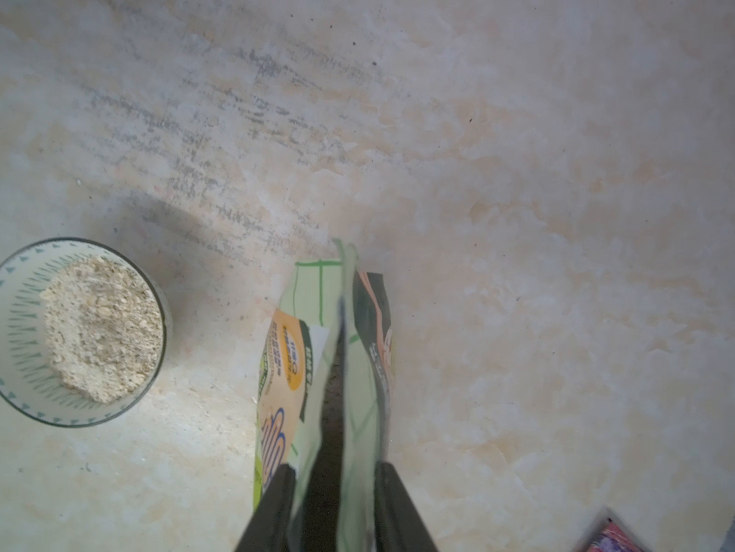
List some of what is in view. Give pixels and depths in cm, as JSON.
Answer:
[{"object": "breakfast bowl", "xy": [7, 335], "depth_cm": 18.2}]

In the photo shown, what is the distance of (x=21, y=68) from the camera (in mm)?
234

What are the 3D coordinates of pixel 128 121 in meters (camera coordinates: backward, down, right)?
(-0.246, -0.120, -0.200)

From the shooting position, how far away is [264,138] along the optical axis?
0.26 meters

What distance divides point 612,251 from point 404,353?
207mm

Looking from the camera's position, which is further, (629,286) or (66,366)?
(629,286)

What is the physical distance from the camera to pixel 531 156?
0.957 ft

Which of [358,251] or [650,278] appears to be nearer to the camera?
[358,251]

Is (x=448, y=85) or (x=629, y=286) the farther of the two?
(x=629, y=286)

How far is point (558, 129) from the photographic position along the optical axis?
0.29m

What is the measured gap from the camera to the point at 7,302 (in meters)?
0.18

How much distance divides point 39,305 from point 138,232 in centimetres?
8.2

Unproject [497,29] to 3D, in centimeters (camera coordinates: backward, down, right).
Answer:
(-28.9, -19.9, 11.1)

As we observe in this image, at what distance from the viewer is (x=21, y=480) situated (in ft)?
0.75

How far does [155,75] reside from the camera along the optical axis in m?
0.25

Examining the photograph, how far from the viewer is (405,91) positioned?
0.911 feet

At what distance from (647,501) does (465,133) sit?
1.181ft

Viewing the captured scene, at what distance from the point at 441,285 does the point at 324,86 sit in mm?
189
